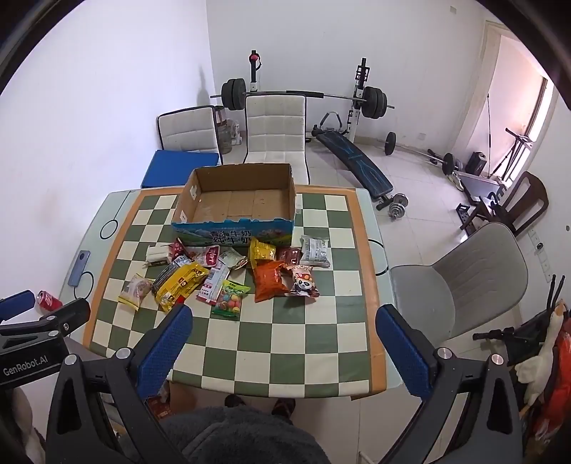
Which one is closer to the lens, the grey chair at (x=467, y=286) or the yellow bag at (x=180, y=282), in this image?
The yellow bag.
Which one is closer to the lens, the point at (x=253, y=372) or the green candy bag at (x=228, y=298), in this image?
The point at (x=253, y=372).
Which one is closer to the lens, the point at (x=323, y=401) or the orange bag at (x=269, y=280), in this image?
The orange bag at (x=269, y=280).
